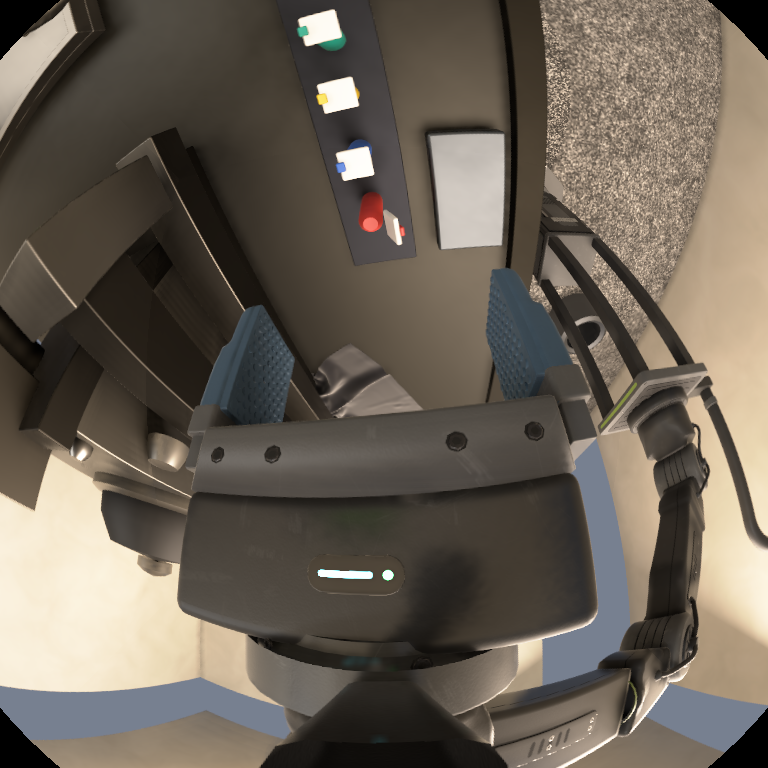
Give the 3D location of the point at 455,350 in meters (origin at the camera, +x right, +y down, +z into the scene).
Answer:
(0.139, -0.065, 0.574)

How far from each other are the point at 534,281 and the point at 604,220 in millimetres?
459

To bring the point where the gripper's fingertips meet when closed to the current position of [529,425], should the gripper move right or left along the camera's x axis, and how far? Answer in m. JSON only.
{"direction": "right", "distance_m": 0.034}

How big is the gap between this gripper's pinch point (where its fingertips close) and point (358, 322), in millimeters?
395

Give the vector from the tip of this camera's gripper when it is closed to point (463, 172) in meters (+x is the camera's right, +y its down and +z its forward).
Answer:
(0.093, -0.213, 0.151)

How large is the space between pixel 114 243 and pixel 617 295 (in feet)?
6.137

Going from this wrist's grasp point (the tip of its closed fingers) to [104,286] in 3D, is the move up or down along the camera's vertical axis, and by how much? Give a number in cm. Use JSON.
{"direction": "up", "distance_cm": 4.3}

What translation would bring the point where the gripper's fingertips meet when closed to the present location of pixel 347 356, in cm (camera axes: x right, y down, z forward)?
(-6.9, -2.5, 45.7)

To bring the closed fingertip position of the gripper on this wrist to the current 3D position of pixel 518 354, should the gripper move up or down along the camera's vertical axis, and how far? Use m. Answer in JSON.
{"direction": "down", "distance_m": 0.019}

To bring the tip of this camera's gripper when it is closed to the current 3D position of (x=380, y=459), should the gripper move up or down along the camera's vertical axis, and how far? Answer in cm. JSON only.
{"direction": "down", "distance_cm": 4.5}

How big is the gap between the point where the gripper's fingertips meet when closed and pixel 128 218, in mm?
213

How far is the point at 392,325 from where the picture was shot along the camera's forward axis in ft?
1.707

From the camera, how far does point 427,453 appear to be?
63 millimetres

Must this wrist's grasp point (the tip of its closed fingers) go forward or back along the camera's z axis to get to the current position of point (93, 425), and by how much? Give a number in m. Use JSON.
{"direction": "forward", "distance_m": 0.059}

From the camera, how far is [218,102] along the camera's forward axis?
20.2 cm

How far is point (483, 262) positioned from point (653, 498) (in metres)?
2.122

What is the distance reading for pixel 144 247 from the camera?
293mm

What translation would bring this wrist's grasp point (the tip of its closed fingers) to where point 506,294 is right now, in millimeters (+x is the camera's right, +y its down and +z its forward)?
(45, -2, -32)

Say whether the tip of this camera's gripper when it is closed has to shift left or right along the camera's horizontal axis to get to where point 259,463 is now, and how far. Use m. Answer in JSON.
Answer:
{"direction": "left", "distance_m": 0.028}

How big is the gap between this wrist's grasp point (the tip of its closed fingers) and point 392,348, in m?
0.443
